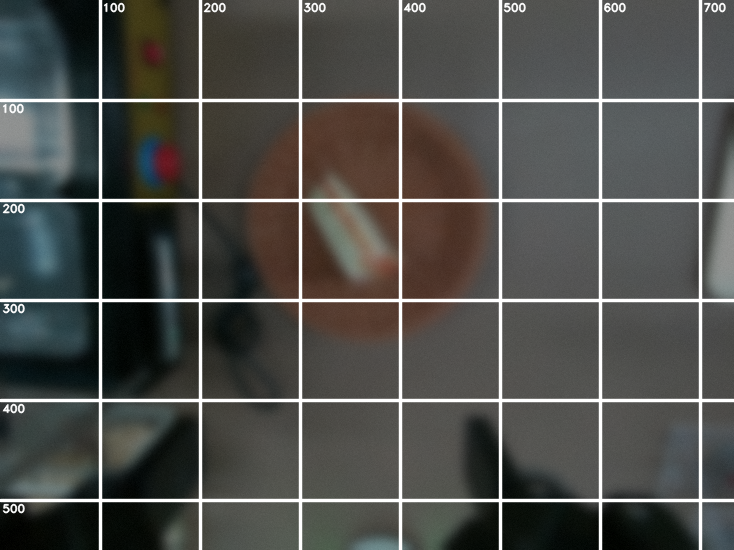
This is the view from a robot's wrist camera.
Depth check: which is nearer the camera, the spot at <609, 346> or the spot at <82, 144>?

the spot at <82, 144>

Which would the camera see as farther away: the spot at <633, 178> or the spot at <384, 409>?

the spot at <384, 409>

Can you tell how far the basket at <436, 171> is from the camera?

approx. 56.1 cm

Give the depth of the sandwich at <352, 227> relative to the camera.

approx. 49.7 cm

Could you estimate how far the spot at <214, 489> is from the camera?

approx. 69.8 cm

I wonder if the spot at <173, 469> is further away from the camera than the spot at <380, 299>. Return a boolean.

false

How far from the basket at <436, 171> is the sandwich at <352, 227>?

approx. 14.4 cm

